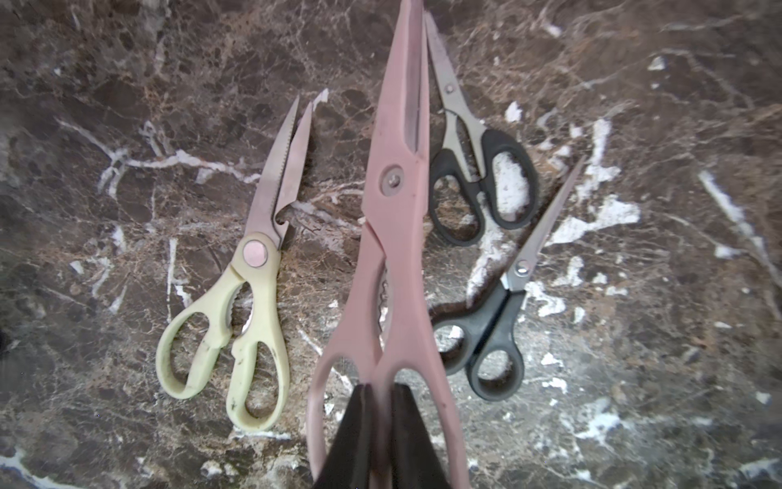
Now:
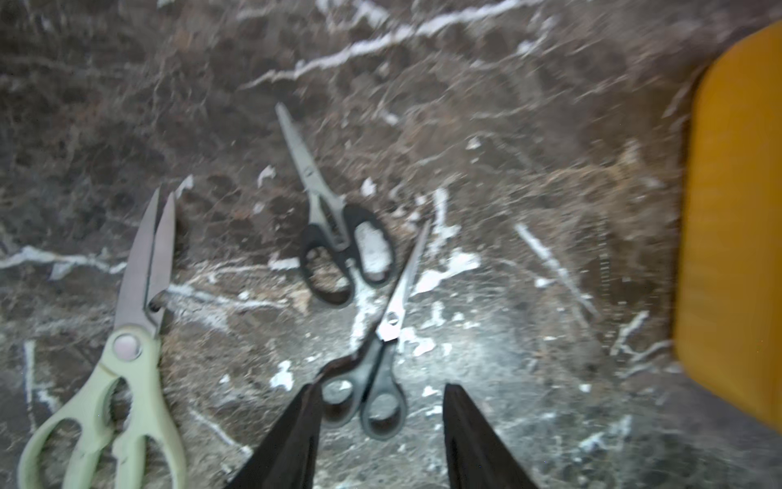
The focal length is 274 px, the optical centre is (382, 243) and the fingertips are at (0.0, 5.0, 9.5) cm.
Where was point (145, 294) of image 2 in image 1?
[274, 205]
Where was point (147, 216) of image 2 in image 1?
[285, 126]
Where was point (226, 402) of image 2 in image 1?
[332, 328]
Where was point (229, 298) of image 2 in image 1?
[348, 221]
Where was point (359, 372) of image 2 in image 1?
[475, 321]
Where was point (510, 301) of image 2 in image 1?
[673, 269]
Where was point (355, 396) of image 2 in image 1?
[466, 346]
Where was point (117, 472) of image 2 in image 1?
[233, 370]
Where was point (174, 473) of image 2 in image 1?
[281, 384]
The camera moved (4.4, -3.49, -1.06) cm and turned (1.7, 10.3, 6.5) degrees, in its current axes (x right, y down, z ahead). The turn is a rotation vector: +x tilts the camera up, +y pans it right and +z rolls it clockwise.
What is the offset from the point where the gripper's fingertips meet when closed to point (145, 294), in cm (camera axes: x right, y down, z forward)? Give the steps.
In image 1: (274, 205)
Lens distortion: small, but non-square pixels can throw off triangulation
Estimated depth ≈ 15.7 cm
Right of the camera ≈ -13.6 cm
Down from the camera ≈ 2.7 cm
From the fingertips = (right, down, depth) - fingertips = (-13.6, 2.7, 15.7) - (0.0, 5.0, 9.5) = (-13.6, -2.3, 6.2) cm
If I closed now, would that point be between the fingertips? no
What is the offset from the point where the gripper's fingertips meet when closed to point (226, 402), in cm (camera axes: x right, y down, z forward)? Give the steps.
In image 1: (332, 328)
Lens distortion: small
Corrected for the turn = (332, 328) rotated by (-1.7, -10.3, -6.5) degrees = (289, 350)
Disparity in x = 289 - 226 = 63 px
Pixels from centre = 289 - 382 = -93 px
Depth = (focal length × move right - pixels from centre × move ahead) / disparity = (274 × 4.4 - (-93) × (-1.06)) / 63 = (1205.6 - 98.58) / 63 = 1107.02 / 63 = 17.6 cm
Right of the camera ≈ -10.0 cm
Down from the camera ≈ 9.6 cm
From the fingertips = (right, down, depth) - fingertips = (-10.0, 9.6, 17.6) - (0.0, 5.0, 9.5) = (-10.0, 4.6, 8.1) cm
If I closed now, would that point be between the fingertips? no
